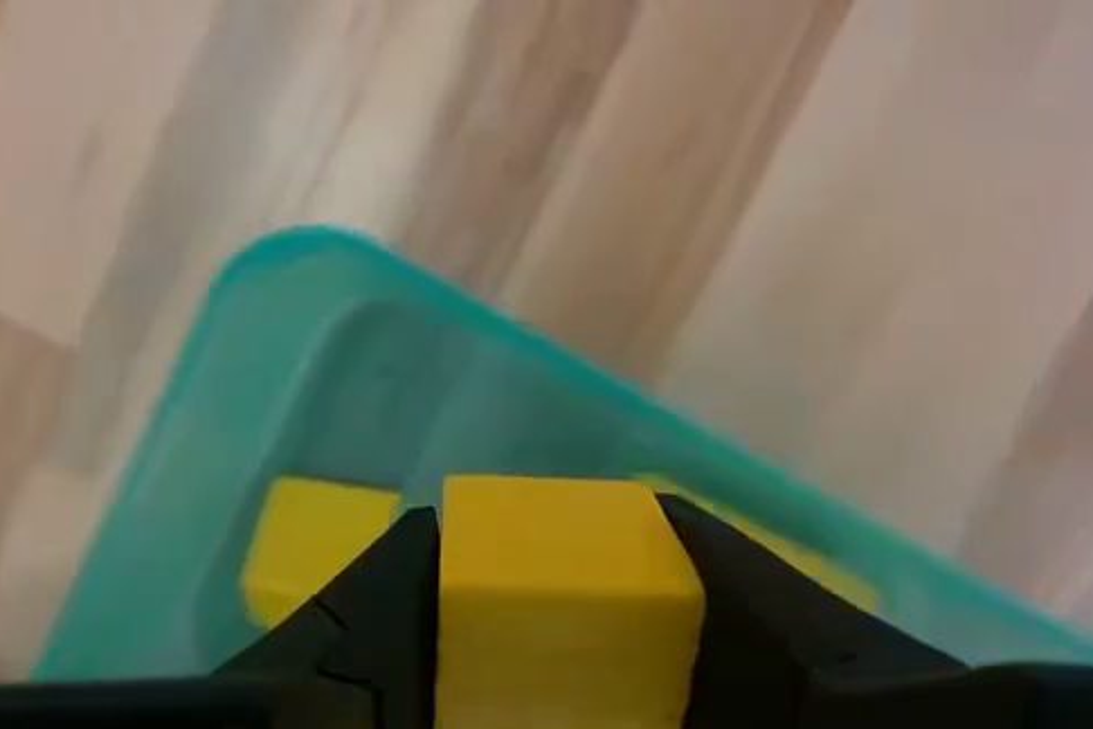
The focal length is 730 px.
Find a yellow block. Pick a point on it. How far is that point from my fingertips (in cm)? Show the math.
Where the fingertips would meet: at (535, 540), depth ≈ 11.0 cm
Yellow block: at (574, 604), depth ≈ 7.8 cm
Ahead = object depth − fingertip depth = 7.8 − 11.0 = -3.2 cm
Right of the fingertips ≈ 0.1 cm
Down from the fingertips ≈ 0.1 cm
Distance = √(ahead² + right² + down²) = √((-3.2)² + 0.1² + 0.1²) = 3.2 cm
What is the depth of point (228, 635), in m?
0.189
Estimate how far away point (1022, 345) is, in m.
0.181
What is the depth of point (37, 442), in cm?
18.0
